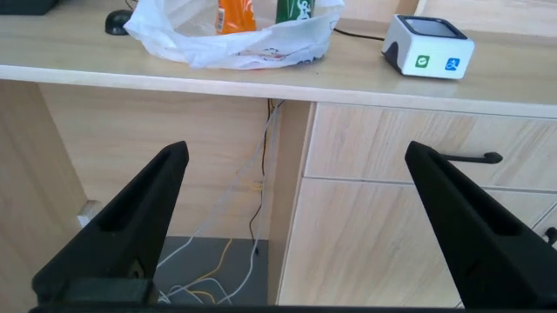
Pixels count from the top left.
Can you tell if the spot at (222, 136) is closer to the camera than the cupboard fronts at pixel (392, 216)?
No.
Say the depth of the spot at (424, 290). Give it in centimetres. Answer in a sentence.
Along the camera's viewing axis, the spot at (424, 290) is 66.9 cm out.
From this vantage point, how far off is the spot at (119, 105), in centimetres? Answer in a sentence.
From the viewpoint of this photo, the spot at (119, 105) is 88.3 cm away.
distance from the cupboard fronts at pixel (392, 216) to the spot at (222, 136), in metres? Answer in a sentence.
The 3D distance between the cupboard fronts at pixel (392, 216) and the spot at (222, 136) comes to 0.607 m.
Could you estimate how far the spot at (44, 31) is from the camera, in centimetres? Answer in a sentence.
From where the picture was taken, the spot at (44, 31) is about 47.2 cm away.
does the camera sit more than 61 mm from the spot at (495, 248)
Yes.
